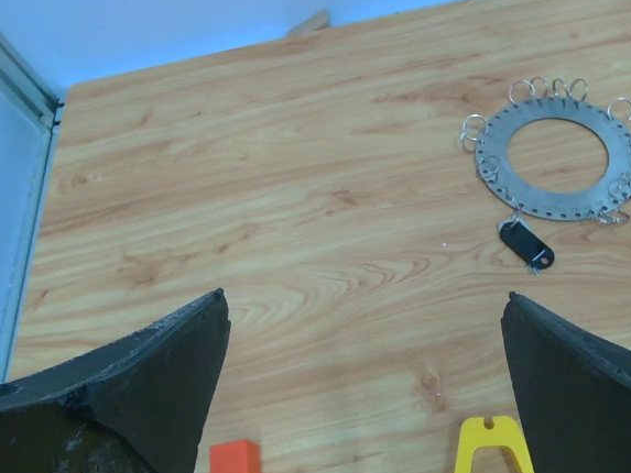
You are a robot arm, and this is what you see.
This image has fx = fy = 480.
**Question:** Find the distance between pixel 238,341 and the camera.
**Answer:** ~373mm

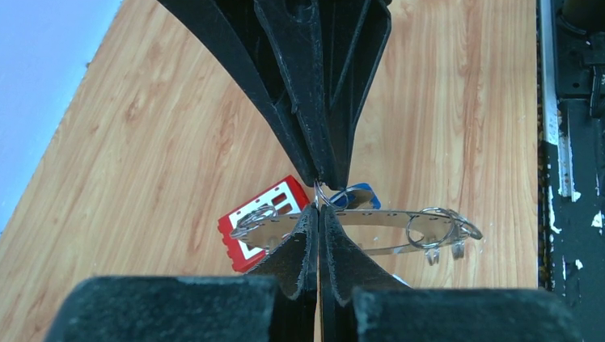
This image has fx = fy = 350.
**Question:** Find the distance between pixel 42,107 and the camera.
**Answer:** ~609mm

